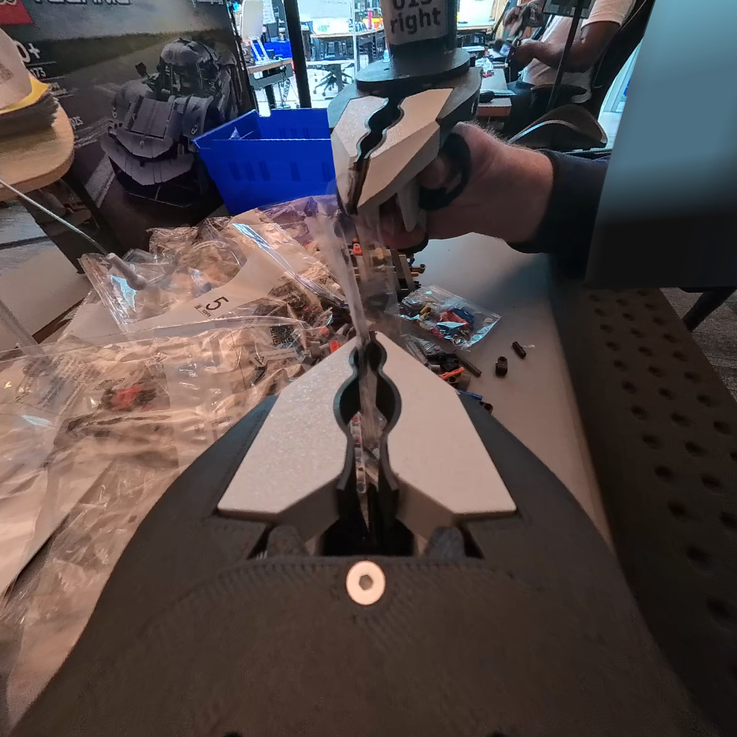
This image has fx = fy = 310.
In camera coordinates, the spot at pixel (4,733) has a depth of 13.4 cm.
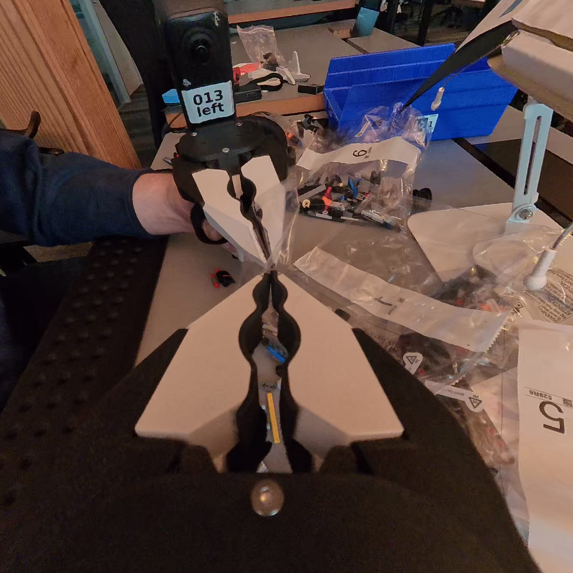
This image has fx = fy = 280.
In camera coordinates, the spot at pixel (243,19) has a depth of 146.8 cm.
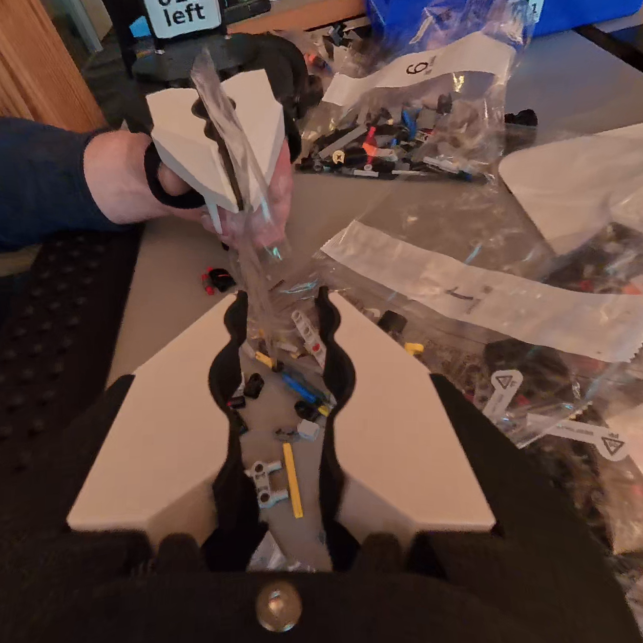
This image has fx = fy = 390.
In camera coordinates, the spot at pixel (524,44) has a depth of 38.9 cm.
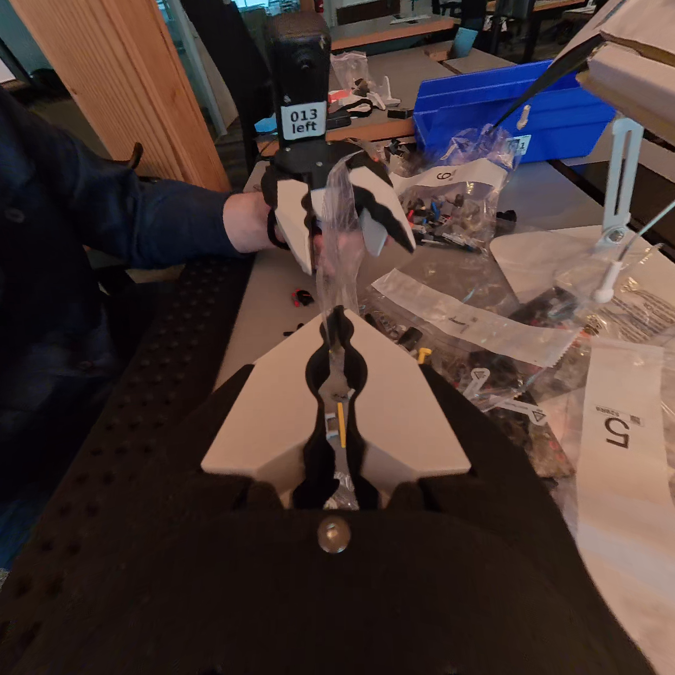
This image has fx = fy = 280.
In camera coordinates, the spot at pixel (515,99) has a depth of 42.5 cm.
